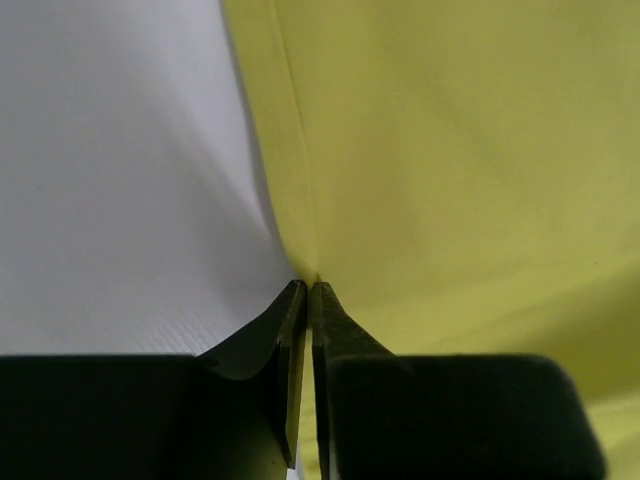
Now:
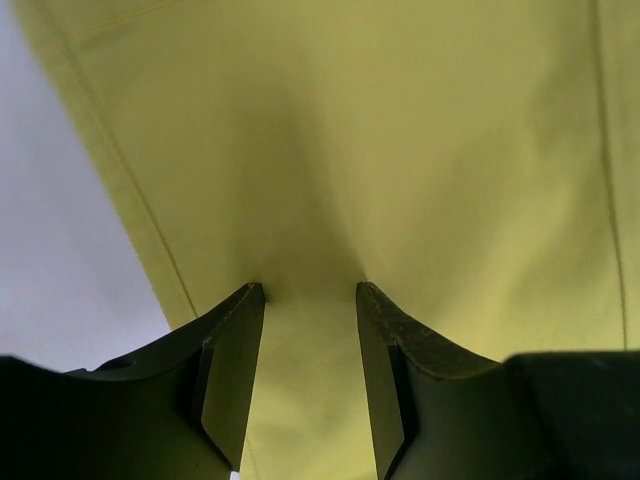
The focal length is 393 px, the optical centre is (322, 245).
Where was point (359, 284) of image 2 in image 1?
on the gripper
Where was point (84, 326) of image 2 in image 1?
out of view
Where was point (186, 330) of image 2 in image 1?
on the gripper
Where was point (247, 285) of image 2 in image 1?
on the gripper
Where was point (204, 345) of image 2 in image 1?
on the gripper
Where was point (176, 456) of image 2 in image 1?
on the gripper
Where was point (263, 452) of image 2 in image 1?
out of view
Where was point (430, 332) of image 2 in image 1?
on the gripper
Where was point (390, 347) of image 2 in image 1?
on the gripper
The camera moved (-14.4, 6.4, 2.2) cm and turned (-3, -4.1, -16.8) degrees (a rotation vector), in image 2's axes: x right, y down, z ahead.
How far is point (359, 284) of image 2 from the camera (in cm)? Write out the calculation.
Same point in image 1: it moves with the camera, so can't triangulate
Depth ≈ 14.5 cm
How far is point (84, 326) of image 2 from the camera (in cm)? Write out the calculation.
Same point in image 1: out of view, so can't triangulate
Depth ≈ 15.0 cm
